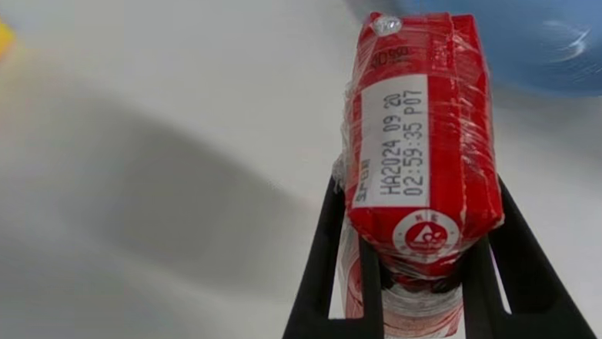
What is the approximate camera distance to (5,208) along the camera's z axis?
24.3cm

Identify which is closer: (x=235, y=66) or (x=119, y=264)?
(x=119, y=264)

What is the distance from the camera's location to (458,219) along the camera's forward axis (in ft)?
0.259

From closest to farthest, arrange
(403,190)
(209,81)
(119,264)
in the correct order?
(403,190) → (119,264) → (209,81)

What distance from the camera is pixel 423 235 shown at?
83 millimetres

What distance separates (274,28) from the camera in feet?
0.886

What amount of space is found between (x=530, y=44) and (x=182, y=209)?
0.686 ft

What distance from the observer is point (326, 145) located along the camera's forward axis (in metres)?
0.254

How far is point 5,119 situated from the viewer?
0.831 feet

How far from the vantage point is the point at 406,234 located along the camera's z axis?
8.3cm

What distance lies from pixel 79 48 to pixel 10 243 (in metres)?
0.098

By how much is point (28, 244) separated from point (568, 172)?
0.268 meters

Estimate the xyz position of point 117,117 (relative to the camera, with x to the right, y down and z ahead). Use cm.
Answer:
(-8.7, -2.5, 25.5)

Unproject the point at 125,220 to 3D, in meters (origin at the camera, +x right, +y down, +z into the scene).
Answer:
(-0.079, 0.024, 0.242)

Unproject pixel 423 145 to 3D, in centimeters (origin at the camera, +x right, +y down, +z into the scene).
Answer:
(2.1, -0.4, 8.4)

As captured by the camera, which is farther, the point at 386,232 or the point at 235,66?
the point at 235,66

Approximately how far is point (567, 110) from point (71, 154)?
25.8 centimetres

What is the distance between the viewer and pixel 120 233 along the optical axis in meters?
0.241

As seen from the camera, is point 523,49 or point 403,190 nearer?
point 403,190

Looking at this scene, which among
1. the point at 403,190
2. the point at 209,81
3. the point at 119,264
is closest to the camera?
the point at 403,190

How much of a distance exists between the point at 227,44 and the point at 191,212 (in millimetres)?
89

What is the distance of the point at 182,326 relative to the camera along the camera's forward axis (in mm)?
231

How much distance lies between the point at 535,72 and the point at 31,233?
0.860 ft
